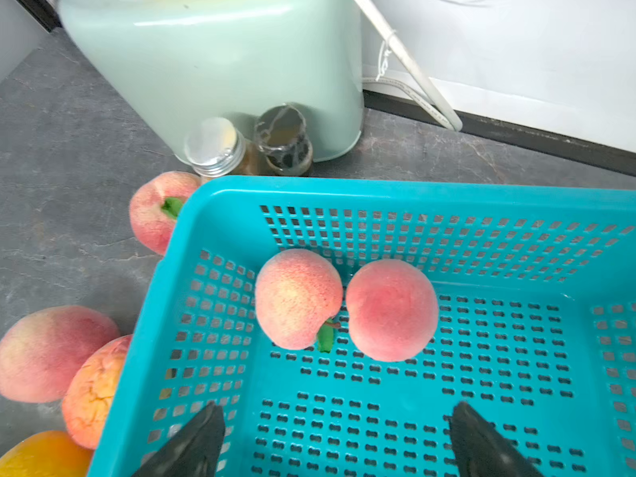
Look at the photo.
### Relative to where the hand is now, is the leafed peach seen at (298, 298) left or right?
left

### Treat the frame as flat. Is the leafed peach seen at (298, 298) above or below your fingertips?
The leafed peach seen at (298, 298) appears above the fingertips in the frame.

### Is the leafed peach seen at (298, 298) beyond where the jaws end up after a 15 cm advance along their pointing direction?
no

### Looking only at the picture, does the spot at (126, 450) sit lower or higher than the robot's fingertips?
In the picture, the spot at (126, 450) appears lower than the robot's fingertips.

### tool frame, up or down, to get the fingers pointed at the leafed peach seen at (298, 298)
It's down.

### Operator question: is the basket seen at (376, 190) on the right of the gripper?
yes

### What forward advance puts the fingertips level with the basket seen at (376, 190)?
The basket seen at (376, 190): 11.0 cm.

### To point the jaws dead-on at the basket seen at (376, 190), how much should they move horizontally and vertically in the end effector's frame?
Go 2.5 cm to the right and 3.3 cm up.

